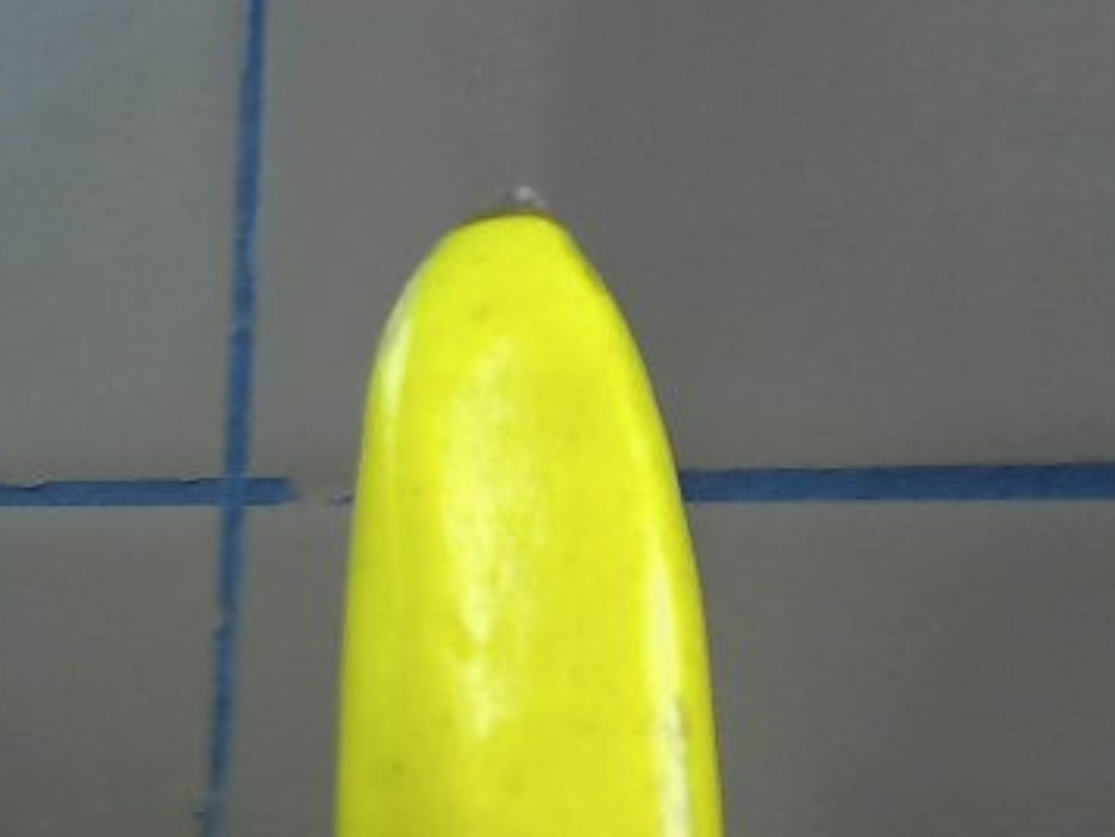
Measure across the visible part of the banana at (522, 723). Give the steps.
Real size ≈ 3.5 cm
Edges: (341, 723), (710, 723)
Apparent size = 710 − 341 = 369 px
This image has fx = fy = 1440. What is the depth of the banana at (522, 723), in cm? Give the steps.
Depth = focal length × real size / apparent size = 1440 × 3.5 / 369 = 13.7 cm
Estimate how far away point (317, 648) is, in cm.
48.5
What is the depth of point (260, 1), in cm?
53.3
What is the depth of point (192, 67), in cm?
54.4
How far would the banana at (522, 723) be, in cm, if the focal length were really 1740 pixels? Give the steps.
Depth = focal length × real size / apparent size = 1740 × 3.5 / 369 = 16.5 cm
